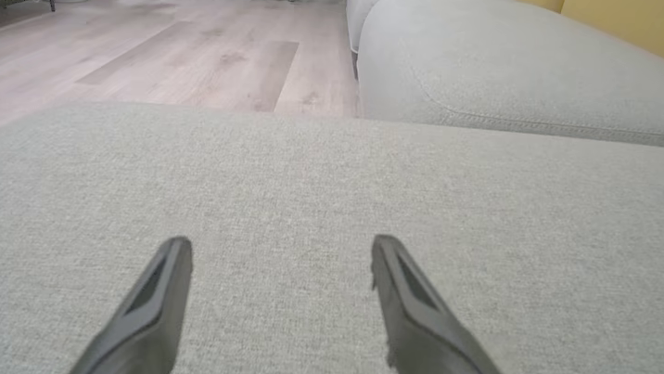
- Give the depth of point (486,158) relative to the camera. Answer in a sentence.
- Measured from the camera, point (486,158) is 36.5cm away.
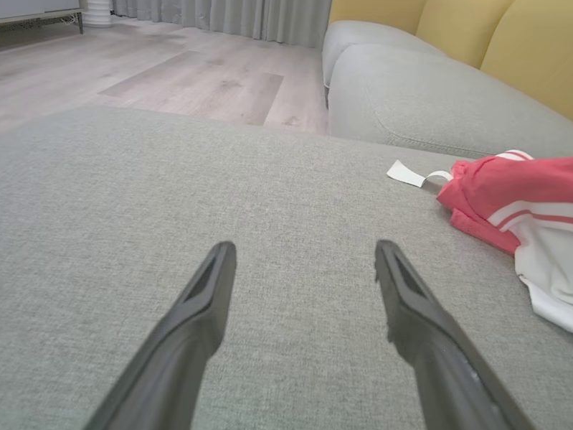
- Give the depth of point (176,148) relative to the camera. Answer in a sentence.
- Measured from the camera, point (176,148) is 33.5cm away.
